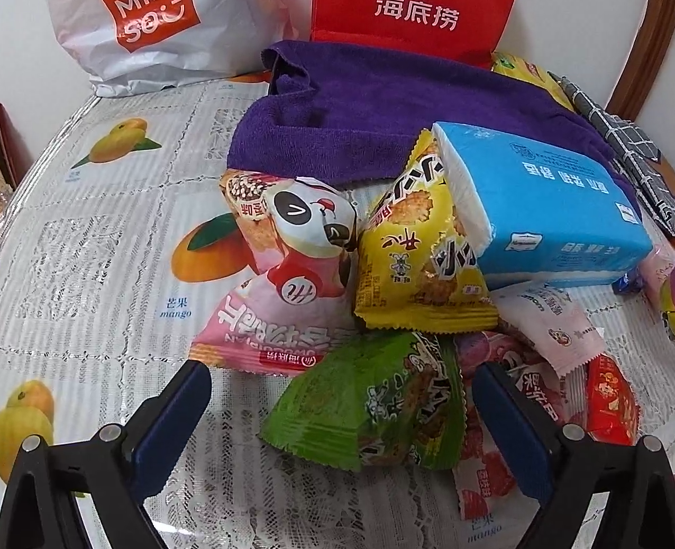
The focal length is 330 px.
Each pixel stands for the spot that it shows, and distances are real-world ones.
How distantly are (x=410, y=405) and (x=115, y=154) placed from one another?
0.274 meters

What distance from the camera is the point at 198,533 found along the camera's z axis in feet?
0.288

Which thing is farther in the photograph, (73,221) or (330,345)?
(73,221)

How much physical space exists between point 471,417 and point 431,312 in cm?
4.6

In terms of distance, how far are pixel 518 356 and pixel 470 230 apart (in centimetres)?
6.1

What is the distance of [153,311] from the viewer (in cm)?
14.3

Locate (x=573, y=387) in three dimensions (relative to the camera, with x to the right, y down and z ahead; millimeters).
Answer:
(99, 48, 105)

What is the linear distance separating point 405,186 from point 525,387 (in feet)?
0.312

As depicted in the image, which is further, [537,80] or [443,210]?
[537,80]

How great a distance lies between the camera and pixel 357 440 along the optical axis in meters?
0.082

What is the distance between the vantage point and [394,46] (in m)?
0.302

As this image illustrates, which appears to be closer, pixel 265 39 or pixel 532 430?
pixel 532 430

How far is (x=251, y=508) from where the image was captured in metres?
0.098

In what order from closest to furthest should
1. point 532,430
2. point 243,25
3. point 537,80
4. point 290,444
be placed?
1. point 532,430
2. point 290,444
3. point 243,25
4. point 537,80

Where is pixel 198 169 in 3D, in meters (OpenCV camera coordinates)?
(-0.096, -0.072, 0.202)

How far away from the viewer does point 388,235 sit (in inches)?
4.50

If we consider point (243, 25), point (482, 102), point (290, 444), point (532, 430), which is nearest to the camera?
point (532, 430)

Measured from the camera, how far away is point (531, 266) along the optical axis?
0.143 m

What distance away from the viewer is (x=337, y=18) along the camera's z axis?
275mm

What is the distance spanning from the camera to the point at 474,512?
9.6cm

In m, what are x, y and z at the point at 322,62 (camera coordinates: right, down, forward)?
(-0.017, -0.228, 0.297)

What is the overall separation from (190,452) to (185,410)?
39 millimetres

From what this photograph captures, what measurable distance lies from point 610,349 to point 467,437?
13.9 centimetres
